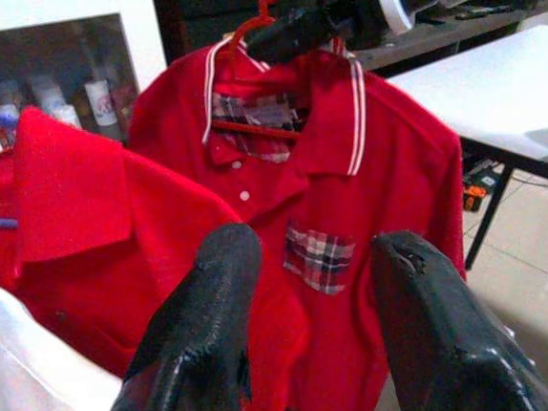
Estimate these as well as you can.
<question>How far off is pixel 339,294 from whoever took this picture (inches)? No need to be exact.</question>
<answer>about 18 inches</answer>
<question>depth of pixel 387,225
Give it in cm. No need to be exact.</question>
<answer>about 38 centimetres</answer>
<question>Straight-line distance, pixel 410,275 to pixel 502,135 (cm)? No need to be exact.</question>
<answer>about 44 centimetres</answer>
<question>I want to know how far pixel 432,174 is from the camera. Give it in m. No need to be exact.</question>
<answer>about 0.35 metres</answer>
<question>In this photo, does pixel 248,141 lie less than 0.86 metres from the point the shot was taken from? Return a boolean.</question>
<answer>true</answer>
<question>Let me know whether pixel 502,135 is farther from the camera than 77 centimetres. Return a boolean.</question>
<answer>false</answer>
